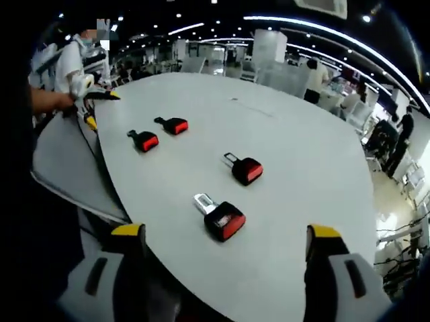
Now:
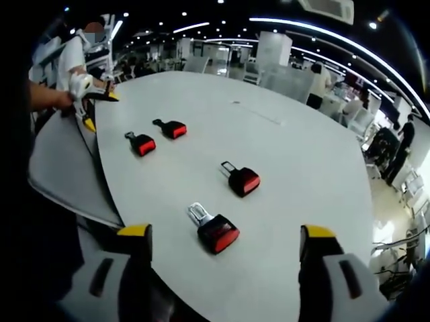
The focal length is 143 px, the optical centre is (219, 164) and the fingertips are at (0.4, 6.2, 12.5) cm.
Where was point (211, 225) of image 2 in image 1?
[217, 213]
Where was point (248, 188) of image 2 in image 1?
[252, 176]
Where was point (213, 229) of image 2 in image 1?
[220, 216]
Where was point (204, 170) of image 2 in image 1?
[206, 163]
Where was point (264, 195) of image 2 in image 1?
[267, 184]
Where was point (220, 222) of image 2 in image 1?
[226, 209]
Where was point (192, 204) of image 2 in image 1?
[197, 194]
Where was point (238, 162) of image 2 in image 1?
[239, 153]
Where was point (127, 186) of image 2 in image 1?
[132, 181]
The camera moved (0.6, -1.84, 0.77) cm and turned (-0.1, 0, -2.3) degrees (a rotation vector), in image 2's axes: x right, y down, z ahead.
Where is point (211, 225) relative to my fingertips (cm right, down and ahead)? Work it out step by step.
In image 1: (217, 213)
Lens distortion: too large to triangulate
Depth ~ 19.3 cm
Right of the camera ~ -1.2 cm
Down from the camera ~ 9.0 cm
From the fingertips = (right, down, depth) - fingertips = (-1.2, 9.0, 19.3) - (0.4, 6.2, 12.5) = (-1.6, 2.8, 6.8) cm
Is that point where the fingertips would close? no
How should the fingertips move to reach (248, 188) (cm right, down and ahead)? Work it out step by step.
In image 1: (252, 176)
Lens distortion: small
With the camera's turn undone = (252, 176) rotated by (0.1, 0, 2.3) degrees = (251, 177)
Shift in y = 177 - 188 = -11 px
Pixels from centre = 177 - 164 = 13 px
Depth = (focal length * move down - pixels from centre * move ahead) / shift = (143 * (-1.84) - 13 * 0.77) / (-11) = (-263.12 - 10.01) / (-11) = -273.13 / (-11) = 24.8 cm
Right of the camera ~ 5.2 cm
Down from the camera ~ 4.3 cm
From the fingertips = (right, down, depth) - fingertips = (5.2, 4.3, 24.8) - (0.4, 6.2, 12.5) = (4.8, -1.9, 12.3) cm
Is that point where the fingertips would close? no
